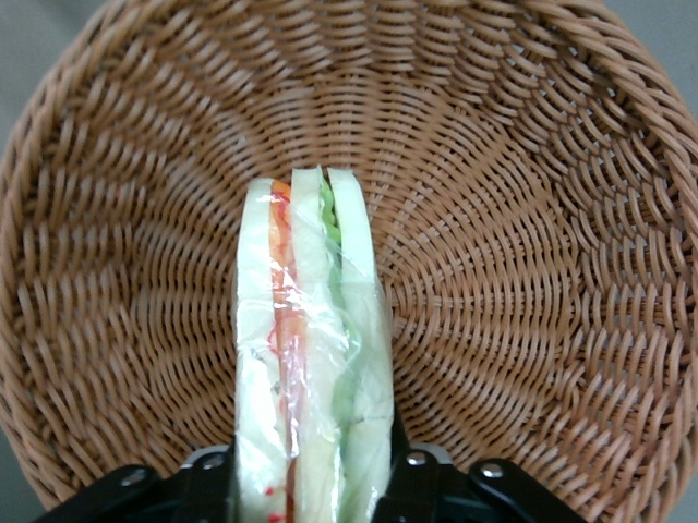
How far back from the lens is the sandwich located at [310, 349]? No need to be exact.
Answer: 5 inches.
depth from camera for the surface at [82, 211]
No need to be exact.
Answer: 7 inches.
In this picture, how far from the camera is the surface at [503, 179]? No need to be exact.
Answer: 8 inches.
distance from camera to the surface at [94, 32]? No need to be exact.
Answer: 6 inches.
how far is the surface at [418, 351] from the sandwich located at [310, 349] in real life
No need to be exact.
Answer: 4 inches.
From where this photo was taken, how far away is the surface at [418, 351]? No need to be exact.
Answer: 8 inches.
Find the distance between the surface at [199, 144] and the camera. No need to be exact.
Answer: 8 inches.
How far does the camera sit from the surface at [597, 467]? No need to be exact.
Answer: 7 inches.
